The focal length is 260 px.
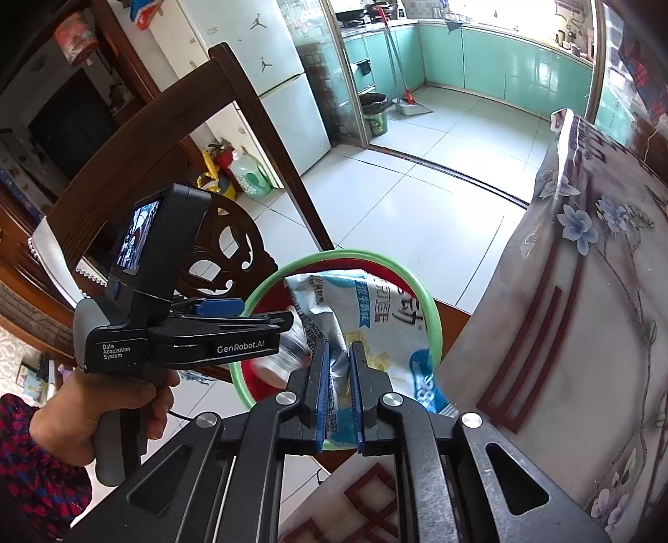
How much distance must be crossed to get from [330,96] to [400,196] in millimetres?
851

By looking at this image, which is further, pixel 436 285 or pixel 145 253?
pixel 436 285

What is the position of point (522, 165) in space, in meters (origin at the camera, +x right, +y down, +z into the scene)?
(1.168, -0.728, 1.166)

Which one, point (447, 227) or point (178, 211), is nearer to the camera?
point (178, 211)

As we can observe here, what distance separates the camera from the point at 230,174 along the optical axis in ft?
4.890

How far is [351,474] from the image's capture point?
15.2 cm

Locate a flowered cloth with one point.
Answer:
[584,292]

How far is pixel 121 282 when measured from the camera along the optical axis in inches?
4.17

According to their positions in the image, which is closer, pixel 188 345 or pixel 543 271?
pixel 188 345

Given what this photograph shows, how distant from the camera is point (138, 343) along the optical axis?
0.320 feet

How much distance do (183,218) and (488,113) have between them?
237.4 centimetres

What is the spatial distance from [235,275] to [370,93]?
174.0cm

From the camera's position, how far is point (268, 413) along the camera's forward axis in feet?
0.232

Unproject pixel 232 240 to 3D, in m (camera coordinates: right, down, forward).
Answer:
(-0.184, -0.075, 0.435)

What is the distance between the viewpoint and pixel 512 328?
0.522 feet

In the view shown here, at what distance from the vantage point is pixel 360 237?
1197mm

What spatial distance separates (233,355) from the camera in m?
0.136

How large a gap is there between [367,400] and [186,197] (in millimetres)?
132
